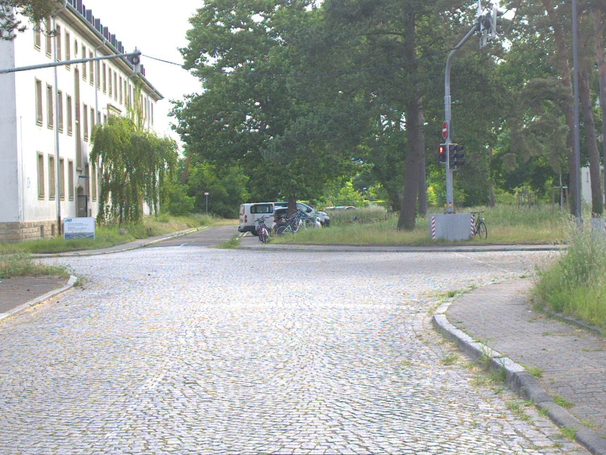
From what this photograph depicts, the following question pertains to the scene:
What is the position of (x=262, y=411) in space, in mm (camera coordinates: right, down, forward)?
(-299, 1357, 9624)

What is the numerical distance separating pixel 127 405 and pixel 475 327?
6341mm

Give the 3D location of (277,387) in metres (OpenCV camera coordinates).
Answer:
(-0.21, 1.35, 11.06)

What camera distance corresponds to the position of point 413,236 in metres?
45.7

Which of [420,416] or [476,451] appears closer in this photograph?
[476,451]

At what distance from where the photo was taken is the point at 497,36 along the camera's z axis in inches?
1553

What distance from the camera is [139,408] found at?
10000 mm

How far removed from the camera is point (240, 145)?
64.1m

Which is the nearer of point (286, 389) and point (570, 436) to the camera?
point (570, 436)

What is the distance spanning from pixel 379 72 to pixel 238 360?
3664cm

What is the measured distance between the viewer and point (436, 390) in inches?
430

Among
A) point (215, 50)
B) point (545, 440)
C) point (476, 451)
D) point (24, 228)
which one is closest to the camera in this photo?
point (476, 451)

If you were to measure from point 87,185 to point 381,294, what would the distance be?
51.2m

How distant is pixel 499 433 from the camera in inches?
352

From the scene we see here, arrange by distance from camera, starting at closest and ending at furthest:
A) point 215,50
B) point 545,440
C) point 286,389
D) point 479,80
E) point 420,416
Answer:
point 545,440
point 420,416
point 286,389
point 479,80
point 215,50

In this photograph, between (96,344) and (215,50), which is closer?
(96,344)

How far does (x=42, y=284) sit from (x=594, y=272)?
1290 cm

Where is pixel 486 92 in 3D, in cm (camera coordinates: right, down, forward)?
(745, -544, 5277)

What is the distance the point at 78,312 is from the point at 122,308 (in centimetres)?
74

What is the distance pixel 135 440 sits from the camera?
341 inches

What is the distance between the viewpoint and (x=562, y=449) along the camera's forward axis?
27.8ft

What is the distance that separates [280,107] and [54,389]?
53812 mm

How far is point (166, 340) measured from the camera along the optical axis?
49.1 feet
